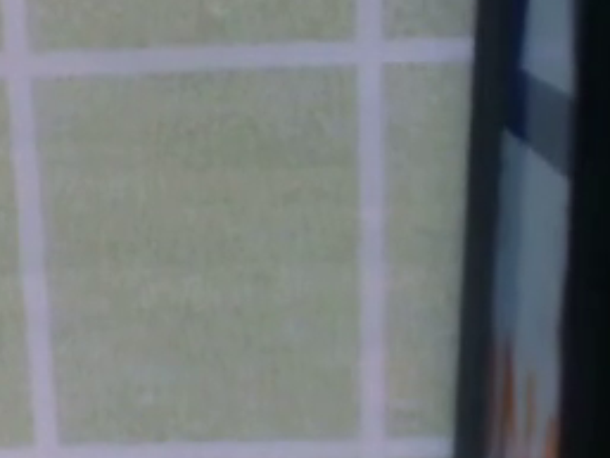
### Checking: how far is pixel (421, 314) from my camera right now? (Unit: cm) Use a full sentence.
The depth of pixel (421, 314) is 17.0 centimetres.

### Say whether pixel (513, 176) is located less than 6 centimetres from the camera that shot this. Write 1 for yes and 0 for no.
0

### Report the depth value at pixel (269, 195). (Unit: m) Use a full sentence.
Measured from the camera, pixel (269, 195) is 0.167 metres away.

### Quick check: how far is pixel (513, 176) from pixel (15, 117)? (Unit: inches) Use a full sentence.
Pixel (513, 176) and pixel (15, 117) sit about 2.2 inches from each other.

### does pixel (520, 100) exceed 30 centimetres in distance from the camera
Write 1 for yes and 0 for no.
0

